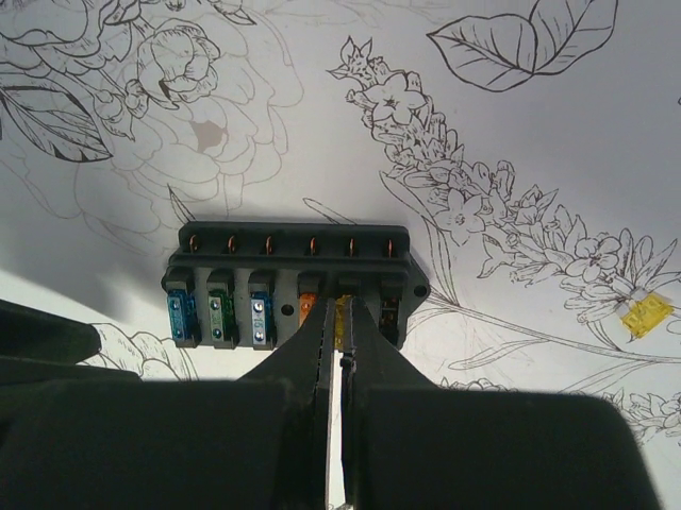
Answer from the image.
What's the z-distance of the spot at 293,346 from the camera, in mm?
96
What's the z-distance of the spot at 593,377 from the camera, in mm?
200
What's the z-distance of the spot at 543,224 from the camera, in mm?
172
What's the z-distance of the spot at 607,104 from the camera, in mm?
154
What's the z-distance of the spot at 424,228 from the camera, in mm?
174
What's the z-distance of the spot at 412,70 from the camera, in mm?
152
